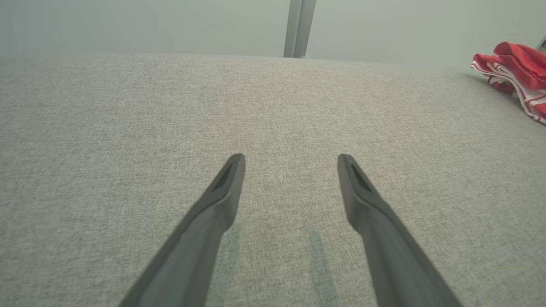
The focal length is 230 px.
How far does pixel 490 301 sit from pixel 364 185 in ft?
0.37

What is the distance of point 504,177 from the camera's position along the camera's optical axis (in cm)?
18.8

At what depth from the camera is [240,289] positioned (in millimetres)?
112

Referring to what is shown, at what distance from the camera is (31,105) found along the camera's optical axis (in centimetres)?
18.7

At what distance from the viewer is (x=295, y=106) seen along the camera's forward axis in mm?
225

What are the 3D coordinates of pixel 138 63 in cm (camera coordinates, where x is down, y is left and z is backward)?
(-9.9, 14.7, -25.4)

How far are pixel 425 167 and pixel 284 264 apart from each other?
143mm

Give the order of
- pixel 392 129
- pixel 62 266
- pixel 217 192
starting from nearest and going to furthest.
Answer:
pixel 217 192
pixel 62 266
pixel 392 129

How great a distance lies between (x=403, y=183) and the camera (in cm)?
16.9

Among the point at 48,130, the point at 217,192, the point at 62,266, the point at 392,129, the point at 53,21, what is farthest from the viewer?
the point at 53,21

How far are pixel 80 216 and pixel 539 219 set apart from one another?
1.031 ft

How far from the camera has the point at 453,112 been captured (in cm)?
26.0

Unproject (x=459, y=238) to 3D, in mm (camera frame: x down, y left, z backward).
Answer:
(56, -121, -142)

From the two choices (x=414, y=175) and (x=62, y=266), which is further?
(x=414, y=175)

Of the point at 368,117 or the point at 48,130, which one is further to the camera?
the point at 368,117

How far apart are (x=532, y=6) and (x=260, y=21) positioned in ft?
2.77

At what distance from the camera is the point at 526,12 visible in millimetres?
625

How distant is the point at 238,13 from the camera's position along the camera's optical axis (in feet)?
1.78

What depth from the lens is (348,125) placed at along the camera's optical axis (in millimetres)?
211

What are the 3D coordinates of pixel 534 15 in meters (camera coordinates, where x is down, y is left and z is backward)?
(-0.442, -0.836, -0.634)

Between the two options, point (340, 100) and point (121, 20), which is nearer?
point (340, 100)

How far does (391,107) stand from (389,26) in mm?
516

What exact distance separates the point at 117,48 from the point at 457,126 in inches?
25.82
